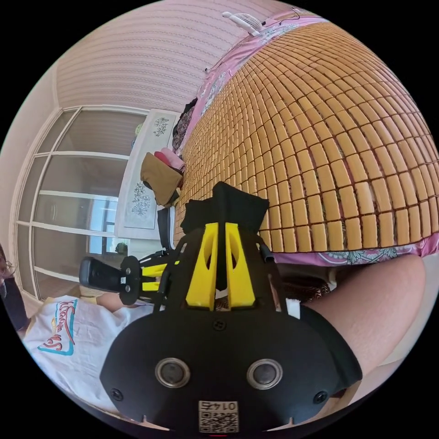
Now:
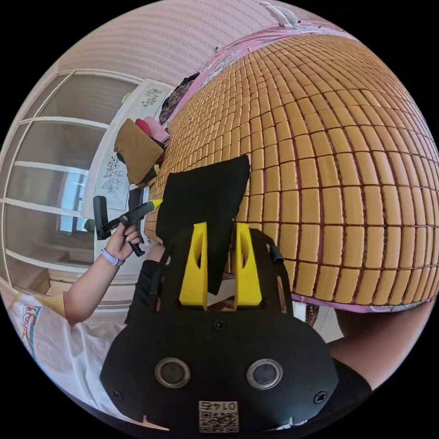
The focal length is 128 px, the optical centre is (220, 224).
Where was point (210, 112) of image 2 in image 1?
[210, 143]
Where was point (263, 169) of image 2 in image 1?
[241, 183]
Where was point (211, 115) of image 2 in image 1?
[211, 145]
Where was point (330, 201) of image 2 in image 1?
[272, 193]
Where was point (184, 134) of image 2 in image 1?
[195, 161]
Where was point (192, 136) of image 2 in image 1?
[201, 164]
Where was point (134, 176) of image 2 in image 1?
[161, 199]
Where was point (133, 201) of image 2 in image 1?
[162, 220]
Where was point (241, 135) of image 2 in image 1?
[229, 162]
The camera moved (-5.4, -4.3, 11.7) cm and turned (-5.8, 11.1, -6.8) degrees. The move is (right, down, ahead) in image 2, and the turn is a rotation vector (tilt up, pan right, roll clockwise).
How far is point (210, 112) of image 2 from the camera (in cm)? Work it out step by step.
Match in image 1: (210, 143)
Lens distortion: too large to triangulate
Estimated depth ≈ 31.4 cm
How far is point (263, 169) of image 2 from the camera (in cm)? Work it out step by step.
Match in image 1: (241, 183)
Lens distortion: small
Corrected for the turn = (241, 183) rotated by (5.8, -11.1, 6.8) degrees = (222, 170)
Parallax in x = 222 - 263 = -41 px
Pixels from centre = 222 - 220 = 2 px
Depth = (focal length × move right - pixels from centre × move ahead) / parallax = (128 × (-5.4) - 2 × 11.7) / (-41) = (-691.2 - 23.4) / (-41) = -714.6 / (-41) = 17.4 cm
